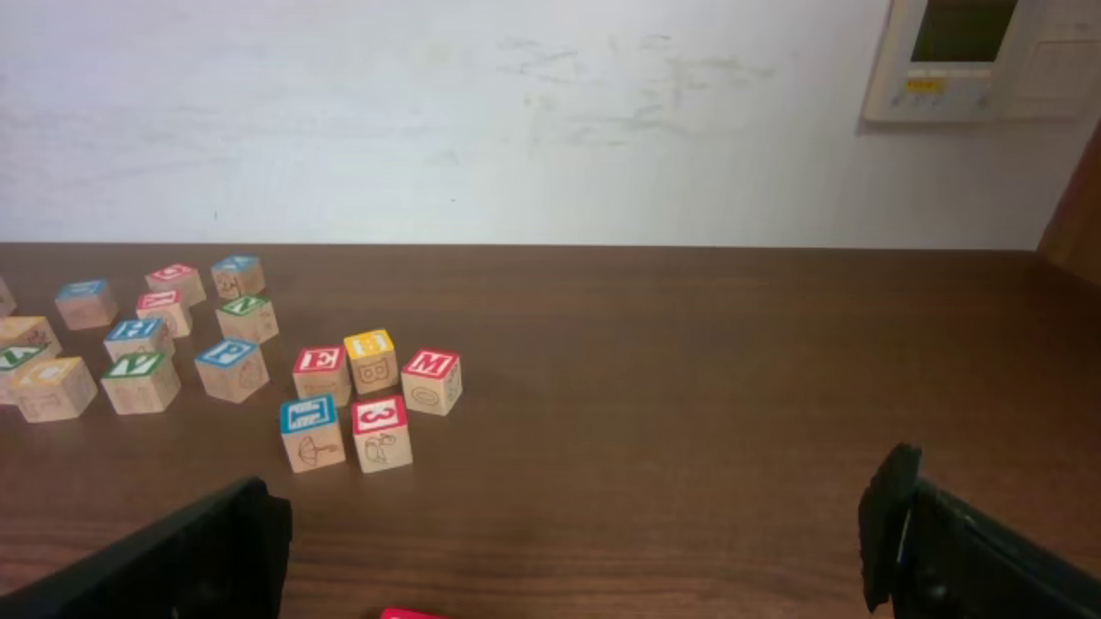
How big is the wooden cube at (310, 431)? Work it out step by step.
Real size ≈ 4.1 cm
Edge pixels: (304, 398), (317, 466)
Size in pixels = √((317 − 304)² + (466 − 398)²) = 69 px
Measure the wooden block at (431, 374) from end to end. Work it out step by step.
Real size ≈ 4.2 cm
Edge pixels: (431, 349), (431, 411)
Size in pixels = 411 − 349 = 62 px
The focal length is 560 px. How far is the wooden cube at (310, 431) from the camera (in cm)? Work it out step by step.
Depth = focal length × real size ÷ size in pixels = 560 × 4.1 ÷ 69 = 33.3 cm
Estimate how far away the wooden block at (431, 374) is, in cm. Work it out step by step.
Depth = focal length × real size ÷ size in pixels = 560 × 4.2 ÷ 62 = 37.9 cm
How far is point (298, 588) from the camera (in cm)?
26.5
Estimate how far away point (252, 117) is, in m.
0.56
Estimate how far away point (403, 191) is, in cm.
60.4
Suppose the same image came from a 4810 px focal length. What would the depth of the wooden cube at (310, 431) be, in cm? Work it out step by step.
Depth = focal length × real size ÷ size in pixels = 4810 × 4.1 ÷ 69 = 285.8 cm
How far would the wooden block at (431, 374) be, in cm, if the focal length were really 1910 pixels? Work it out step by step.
Depth = focal length × real size ÷ size in pixels = 1910 × 4.2 ÷ 62 = 129.4 cm
